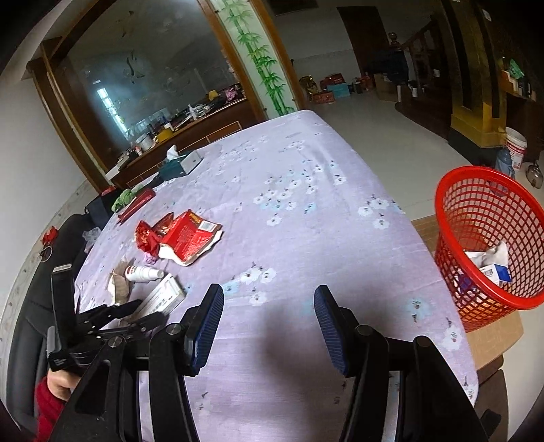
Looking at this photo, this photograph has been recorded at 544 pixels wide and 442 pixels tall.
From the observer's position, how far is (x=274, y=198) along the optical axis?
33.6 cm

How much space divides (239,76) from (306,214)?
105.9 cm

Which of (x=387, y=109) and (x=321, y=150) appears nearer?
(x=321, y=150)

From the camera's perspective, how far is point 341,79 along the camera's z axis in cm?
311.5

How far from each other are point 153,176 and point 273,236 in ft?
2.670

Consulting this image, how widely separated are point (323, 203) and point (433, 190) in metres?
1.423

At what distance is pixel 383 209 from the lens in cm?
22.6

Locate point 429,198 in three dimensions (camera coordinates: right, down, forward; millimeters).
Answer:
(1112, -251, 1103)

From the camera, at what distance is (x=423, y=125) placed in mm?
1688

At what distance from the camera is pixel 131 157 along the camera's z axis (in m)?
1.183

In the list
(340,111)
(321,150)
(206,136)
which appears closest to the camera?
(321,150)

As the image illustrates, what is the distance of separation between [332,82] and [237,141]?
3.999m

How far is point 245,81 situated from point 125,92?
89.7cm

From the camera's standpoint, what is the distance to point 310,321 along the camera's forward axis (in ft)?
0.581

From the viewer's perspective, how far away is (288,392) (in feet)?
0.445

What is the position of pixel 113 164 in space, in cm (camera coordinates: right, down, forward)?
(-123.7, -56.9, 126.8)

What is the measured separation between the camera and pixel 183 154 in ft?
2.023

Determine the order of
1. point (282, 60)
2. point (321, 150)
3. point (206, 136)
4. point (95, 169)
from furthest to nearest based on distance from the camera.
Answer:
point (95, 169) > point (206, 136) > point (282, 60) > point (321, 150)

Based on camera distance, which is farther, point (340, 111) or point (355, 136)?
point (340, 111)

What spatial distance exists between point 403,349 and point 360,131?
2.547 m

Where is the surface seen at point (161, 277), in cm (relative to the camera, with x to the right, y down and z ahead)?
(-17.0, 6.8, 29.8)

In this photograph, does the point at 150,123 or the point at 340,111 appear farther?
the point at 340,111

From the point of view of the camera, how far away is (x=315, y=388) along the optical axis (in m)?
0.130
